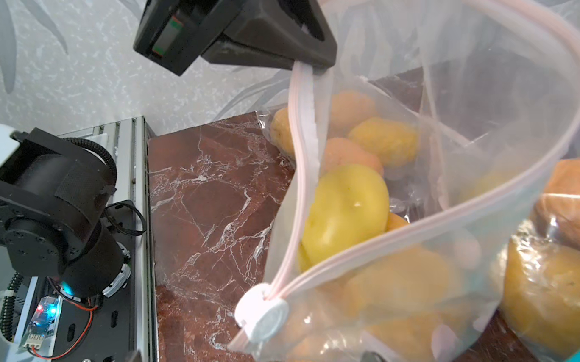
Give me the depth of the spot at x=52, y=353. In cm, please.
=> It's about 22.1 centimetres away.
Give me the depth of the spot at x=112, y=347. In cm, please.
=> It's about 22.6 centimetres away.
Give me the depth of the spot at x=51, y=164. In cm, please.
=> It's about 18.9 centimetres away.
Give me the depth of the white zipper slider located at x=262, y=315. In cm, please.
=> It's about 12.8 centimetres away.
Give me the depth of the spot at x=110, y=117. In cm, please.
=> It's about 49.4 centimetres away.
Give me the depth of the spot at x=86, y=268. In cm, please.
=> It's about 23.1 centimetres away.
